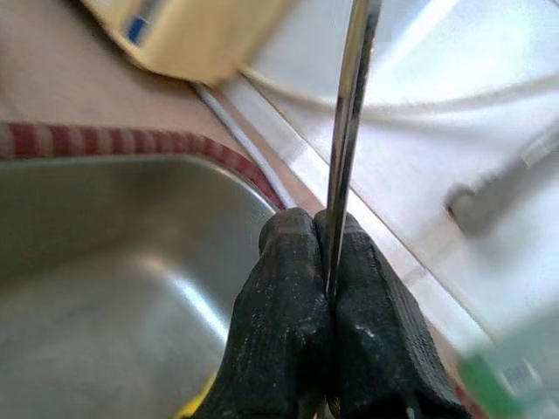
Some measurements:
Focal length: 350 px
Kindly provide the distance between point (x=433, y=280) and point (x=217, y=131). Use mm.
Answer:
271 millimetres
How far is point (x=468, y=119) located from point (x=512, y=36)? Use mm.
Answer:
79 millimetres
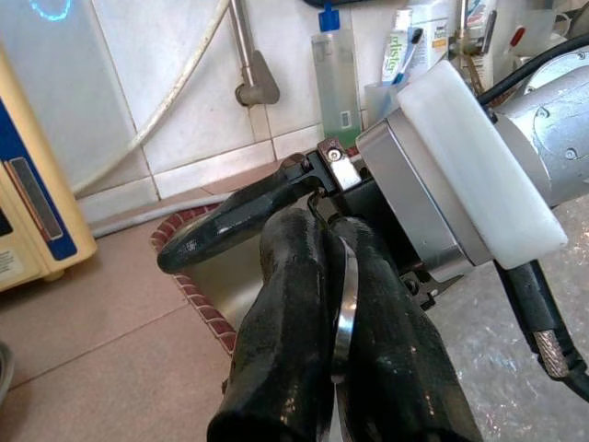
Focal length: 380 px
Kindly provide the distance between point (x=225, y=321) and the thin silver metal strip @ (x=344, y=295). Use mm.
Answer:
213 millimetres
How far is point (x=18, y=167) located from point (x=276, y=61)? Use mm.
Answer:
392 millimetres
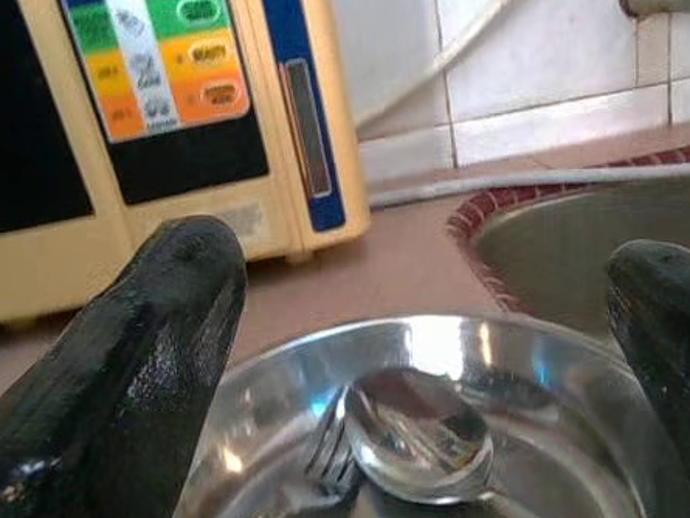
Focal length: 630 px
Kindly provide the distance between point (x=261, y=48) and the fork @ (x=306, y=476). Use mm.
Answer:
194 millimetres
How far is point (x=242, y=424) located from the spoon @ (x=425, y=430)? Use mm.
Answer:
65 millimetres
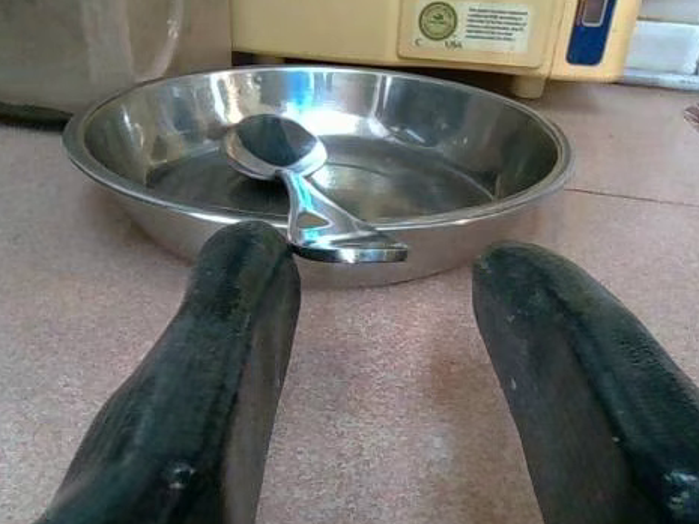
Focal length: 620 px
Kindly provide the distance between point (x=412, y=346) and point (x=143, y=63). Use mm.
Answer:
179 millimetres
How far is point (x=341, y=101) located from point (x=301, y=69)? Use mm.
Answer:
21 millimetres
